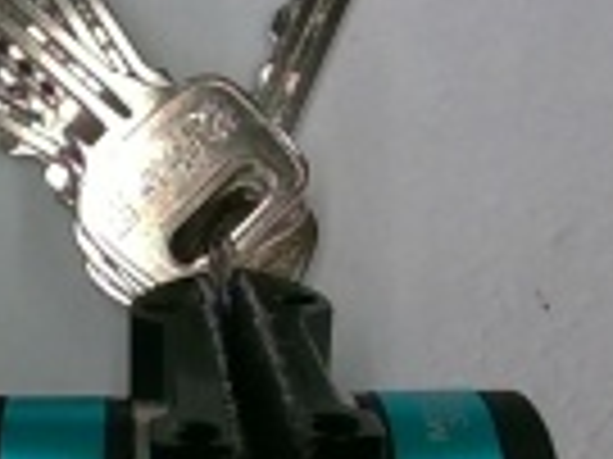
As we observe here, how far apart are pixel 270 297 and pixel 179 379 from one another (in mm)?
17

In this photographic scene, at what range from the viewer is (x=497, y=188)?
0.127 m

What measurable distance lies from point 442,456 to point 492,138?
0.057 meters

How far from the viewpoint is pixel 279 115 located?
12.6 centimetres

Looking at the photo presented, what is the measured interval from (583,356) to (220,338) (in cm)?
5.1

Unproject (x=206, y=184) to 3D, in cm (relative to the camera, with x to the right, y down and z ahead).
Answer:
(-1.3, -0.5, 12.1)

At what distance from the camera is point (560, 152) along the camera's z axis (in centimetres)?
12.9

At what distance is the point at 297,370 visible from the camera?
0.085 m

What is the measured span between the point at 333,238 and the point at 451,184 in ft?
0.052

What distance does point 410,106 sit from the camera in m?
0.128

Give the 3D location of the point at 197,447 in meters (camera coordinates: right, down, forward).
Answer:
(-0.008, 0.017, 0.075)

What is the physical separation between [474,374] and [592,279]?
18 millimetres

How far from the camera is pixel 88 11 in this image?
12.3 centimetres

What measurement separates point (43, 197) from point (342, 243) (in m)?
0.038

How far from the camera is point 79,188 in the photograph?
120mm

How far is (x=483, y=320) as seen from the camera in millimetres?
124

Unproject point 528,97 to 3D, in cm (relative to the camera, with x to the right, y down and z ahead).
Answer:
(2.6, -1.6, 13.0)

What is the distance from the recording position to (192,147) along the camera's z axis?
122 millimetres
